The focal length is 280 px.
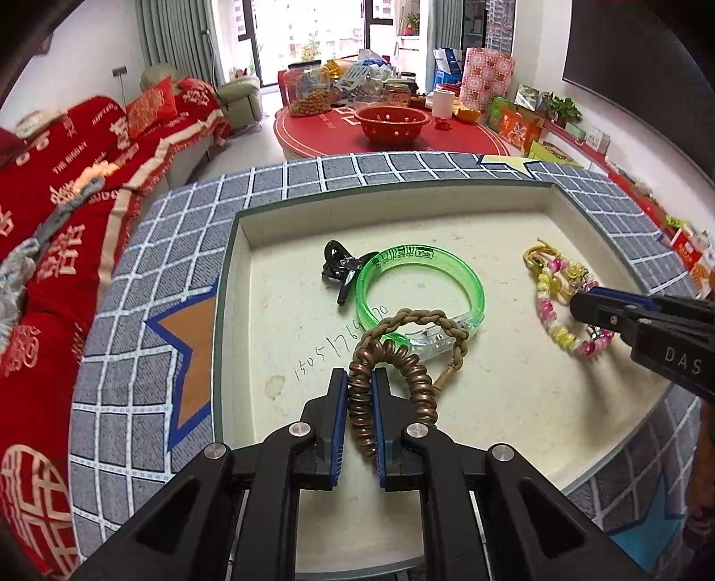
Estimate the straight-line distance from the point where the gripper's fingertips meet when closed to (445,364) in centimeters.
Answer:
4.7

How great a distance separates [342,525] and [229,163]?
6.629 feet

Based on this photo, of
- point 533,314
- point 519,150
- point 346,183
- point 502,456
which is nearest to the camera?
point 502,456

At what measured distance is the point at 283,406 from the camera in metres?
0.131

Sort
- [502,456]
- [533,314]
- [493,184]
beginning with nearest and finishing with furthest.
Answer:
[502,456]
[533,314]
[493,184]

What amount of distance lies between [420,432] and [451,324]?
65mm

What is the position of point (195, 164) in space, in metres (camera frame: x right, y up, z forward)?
(-1.011, 0.865, 1.299)

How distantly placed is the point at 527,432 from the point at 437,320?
80 mm

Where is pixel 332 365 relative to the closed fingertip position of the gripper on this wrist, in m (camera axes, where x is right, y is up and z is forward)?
(-0.015, 0.003, 0.013)

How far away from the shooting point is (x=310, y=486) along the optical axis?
0.208ft

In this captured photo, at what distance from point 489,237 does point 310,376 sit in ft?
0.558

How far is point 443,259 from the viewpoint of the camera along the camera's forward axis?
0.171m

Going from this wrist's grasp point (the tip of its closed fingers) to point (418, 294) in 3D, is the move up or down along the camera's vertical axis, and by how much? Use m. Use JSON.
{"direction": "up", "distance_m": 0.042}

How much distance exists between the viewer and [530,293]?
6.54 inches

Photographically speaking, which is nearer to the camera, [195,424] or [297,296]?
[195,424]

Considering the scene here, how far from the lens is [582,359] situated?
0.444 ft

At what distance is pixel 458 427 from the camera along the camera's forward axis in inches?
4.75

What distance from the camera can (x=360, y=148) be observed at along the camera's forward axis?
57.6 centimetres

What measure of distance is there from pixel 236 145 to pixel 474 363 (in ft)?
7.630

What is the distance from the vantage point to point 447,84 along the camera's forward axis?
1.937 metres

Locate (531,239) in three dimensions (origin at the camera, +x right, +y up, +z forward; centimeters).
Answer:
(14.7, 5.7, 20.1)

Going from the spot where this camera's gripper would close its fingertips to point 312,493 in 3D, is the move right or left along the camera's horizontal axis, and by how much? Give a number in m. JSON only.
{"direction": "left", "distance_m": 0.022}

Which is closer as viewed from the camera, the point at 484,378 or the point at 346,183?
the point at 484,378

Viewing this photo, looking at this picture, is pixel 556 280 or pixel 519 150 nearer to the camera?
pixel 556 280

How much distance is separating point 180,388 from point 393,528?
0.141m

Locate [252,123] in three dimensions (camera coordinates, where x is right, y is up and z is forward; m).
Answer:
(-0.901, 1.523, 1.802)

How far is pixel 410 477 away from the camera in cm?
6.3
